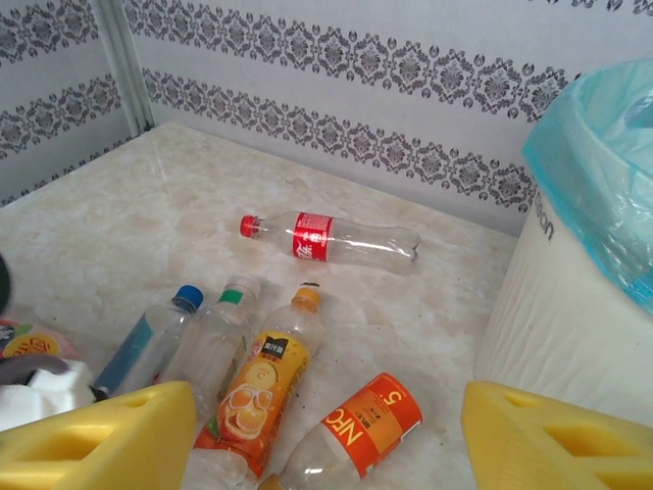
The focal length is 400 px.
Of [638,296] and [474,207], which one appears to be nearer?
[638,296]

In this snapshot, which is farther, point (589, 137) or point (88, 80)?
point (88, 80)

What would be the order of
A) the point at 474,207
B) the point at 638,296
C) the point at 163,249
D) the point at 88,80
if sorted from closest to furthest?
the point at 638,296 → the point at 163,249 → the point at 474,207 → the point at 88,80

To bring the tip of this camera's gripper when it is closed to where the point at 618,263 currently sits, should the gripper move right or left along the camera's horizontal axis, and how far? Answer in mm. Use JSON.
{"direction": "right", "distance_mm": 149}

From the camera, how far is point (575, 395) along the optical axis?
27.4cm

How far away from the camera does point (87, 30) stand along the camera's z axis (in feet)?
2.362

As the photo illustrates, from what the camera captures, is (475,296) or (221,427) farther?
(475,296)

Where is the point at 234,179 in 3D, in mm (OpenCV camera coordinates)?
(-162, -123, 704)

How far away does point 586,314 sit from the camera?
0.790 ft

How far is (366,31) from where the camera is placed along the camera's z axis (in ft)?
1.817

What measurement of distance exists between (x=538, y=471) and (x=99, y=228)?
2.169ft

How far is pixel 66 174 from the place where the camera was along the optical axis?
735mm

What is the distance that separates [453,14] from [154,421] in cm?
56.2

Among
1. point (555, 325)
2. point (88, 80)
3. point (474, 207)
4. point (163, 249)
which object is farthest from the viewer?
point (88, 80)

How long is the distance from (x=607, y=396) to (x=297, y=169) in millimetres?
583

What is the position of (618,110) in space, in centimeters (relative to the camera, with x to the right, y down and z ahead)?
(24.0, -11.4, 32.6)

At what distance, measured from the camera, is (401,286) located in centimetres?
53.1

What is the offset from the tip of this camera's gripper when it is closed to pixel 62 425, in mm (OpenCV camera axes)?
(-47, -4, -23)

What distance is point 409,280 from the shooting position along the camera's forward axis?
1.770 ft

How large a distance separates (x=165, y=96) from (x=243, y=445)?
73.6cm

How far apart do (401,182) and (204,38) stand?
1.383 feet

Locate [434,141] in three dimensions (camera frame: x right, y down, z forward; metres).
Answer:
(0.161, -0.162, 0.602)

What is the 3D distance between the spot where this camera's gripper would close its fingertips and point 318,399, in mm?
343

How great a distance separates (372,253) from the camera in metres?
0.536

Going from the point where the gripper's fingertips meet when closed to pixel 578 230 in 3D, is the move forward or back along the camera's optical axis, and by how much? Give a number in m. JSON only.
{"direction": "forward", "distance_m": 0.130}

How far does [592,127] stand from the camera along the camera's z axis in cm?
22.3

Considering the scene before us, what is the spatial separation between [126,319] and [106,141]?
519mm
